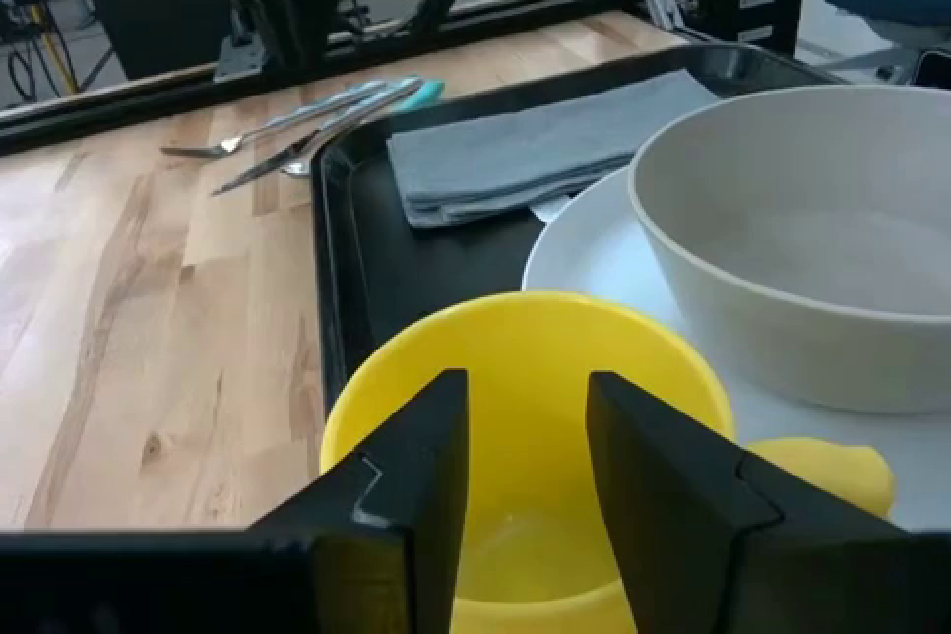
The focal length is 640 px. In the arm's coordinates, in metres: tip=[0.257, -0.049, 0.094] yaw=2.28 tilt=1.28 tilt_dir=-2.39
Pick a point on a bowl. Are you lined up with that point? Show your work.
Bowl: pixel (865, 213)
Where the gripper would land if lowered straight down: below the picture
Error right in the picture ≈ 0.163 m
Error up in the picture ≈ 0.181 m
Picture right, in the arm's axes = (cos(yaw), sin(yaw)) = (cos(2.28), sin(2.28)) = (-0.651, 0.759)
Picture up, in the arm's axes = (-sin(yaw), cos(yaw)) = (-0.759, -0.651)
Move = error right · picture right + error up · picture up = 0.163 · (-0.651, 0.759) + 0.181 · (-0.759, -0.651) = (-0.243, 0.006) m
Target = tip + move = (0.257, -0.049) + (-0.243, 0.006) = (0.014, -0.043) m
Length of the move = √((-0.243)² + 0.006²) = 0.243 m
Lined up (within 0.02 m)? 0.243 ≥ 0.02, so no
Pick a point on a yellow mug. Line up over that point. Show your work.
Yellow mug: pixel (528, 339)
Where the gripper would land if lowered straight down: below the picture
Error right in the picture ≈ 0.001 m
Error up in the picture ≈ 0.062 m
Picture right, in the arm's axes = (cos(yaw), sin(yaw)) = (cos(2.28), sin(2.28)) = (-0.651, 0.759)
Picture up, in the arm's axes = (-sin(yaw), cos(yaw)) = (-0.759, -0.651)
Move = error right · picture right + error up · picture up = 0.001 · (-0.651, 0.759) + 0.062 · (-0.759, -0.651) = (-0.048, -0.040) m
Target = tip + move = (0.257, -0.049) + (-0.048, -0.040) = (0.209, -0.089) m
Length of the move = √((-0.048)² + (-0.040)²) = 0.062 m
Already lined up (within 0.02 m)? 0.062 ≥ 0.02, so no
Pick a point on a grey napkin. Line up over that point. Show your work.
Grey napkin: pixel (479, 168)
Where the gripper would land if lowered straight down: below the picture
Error right in the picture ≈ -0.020 m
Error up in the picture ≈ 0.306 m
Picture right, in the arm's axes = (cos(yaw), sin(yaw)) = (cos(2.28), sin(2.28)) = (-0.651, 0.759)
Picture up, in the arm's axes = (-sin(yaw), cos(yaw)) = (-0.759, -0.651)
Move = error right · picture right + error up · picture up = -0.020 · (-0.651, 0.759) + 0.306 · (-0.759, -0.651) = (-0.219, -0.214) m
Target = tip + move = (0.257, -0.049) + (-0.219, -0.214) = (0.038, -0.263) m
Length of the move = √((-0.219)² + (-0.214)²) = 0.306 m
Already lined up (within 0.02 m)? 0.306 ≥ 0.02, so no
